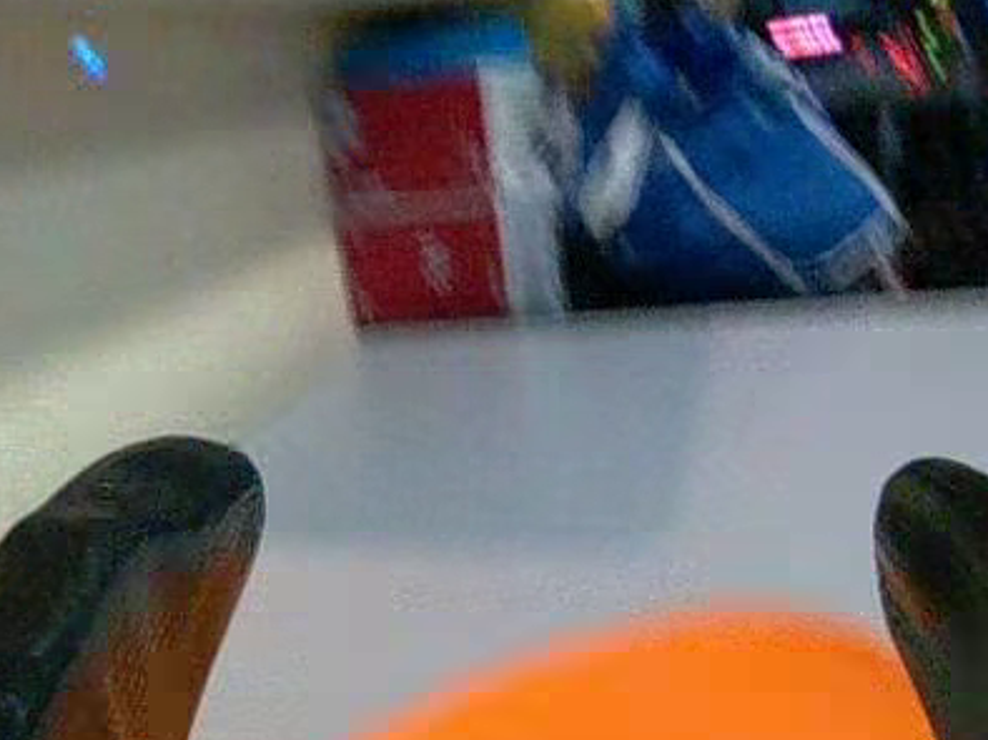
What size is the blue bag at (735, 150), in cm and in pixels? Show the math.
Physical size: about 23.0 cm
Endpoints: (728, 26), (744, 294)
Apparent size = sqrt((744 - 728)^2 + (294 - 26)^2) = 268 px
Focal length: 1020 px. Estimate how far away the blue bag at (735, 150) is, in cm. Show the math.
Depth = focal length * physical size / apparent size = 1020 * 23.0 / 268 = 87.5 cm
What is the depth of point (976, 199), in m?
0.99
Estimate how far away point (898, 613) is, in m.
0.10
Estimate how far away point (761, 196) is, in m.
0.84
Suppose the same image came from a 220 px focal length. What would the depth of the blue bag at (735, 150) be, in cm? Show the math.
Depth = focal length * physical size / apparent size = 220 * 23.0 / 268 = 18.9 cm
